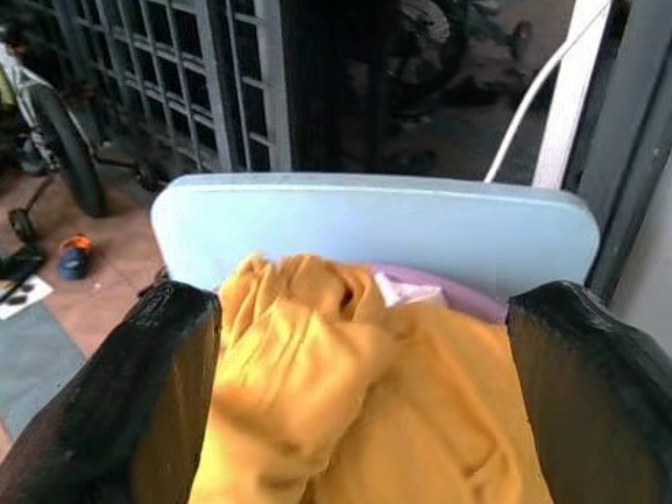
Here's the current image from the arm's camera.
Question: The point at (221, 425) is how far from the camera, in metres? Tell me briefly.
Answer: Maybe 0.216m.

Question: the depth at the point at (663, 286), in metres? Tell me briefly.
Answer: It's roughly 0.787m from the lens.

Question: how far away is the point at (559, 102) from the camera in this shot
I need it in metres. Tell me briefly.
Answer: Looks like 0.863m.

